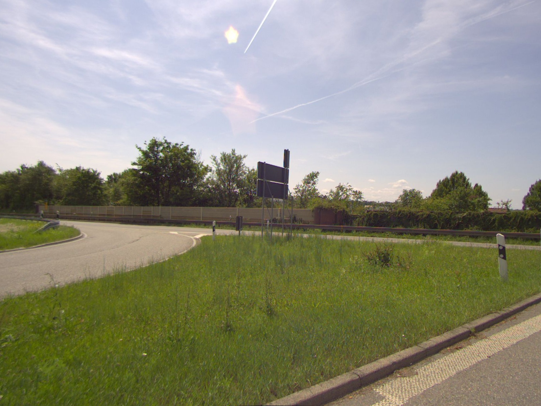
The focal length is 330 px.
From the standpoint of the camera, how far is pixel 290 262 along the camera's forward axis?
9.16 meters

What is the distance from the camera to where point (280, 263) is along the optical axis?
328 inches

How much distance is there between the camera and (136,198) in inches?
1735

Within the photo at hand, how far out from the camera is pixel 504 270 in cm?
725

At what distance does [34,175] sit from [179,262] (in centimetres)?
7028

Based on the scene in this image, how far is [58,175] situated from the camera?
2409 inches

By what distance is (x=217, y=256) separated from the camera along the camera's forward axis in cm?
879

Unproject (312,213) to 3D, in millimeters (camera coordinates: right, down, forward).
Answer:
(3873, 933, 30426)

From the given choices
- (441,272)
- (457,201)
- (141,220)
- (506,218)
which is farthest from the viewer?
(141,220)

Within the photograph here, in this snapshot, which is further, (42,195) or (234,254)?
(42,195)

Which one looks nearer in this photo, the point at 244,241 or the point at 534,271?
the point at 534,271

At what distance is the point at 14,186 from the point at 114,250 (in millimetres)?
78347

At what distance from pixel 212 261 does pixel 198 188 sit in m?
35.4

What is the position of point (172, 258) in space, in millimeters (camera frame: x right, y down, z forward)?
(-2765, 1514, 9446)

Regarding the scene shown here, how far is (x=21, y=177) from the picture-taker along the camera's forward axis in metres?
65.8

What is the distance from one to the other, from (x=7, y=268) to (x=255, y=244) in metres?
7.81

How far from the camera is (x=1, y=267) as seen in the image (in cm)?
822

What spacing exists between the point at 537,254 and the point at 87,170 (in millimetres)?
62973

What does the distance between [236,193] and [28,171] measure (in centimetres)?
4587

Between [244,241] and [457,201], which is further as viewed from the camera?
[457,201]

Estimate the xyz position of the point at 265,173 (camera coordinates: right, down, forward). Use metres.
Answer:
(-0.24, -1.37, 15.85)

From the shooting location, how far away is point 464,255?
29.8 feet

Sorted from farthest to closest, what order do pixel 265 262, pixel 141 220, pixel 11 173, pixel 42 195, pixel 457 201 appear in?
1. pixel 11 173
2. pixel 42 195
3. pixel 141 220
4. pixel 457 201
5. pixel 265 262
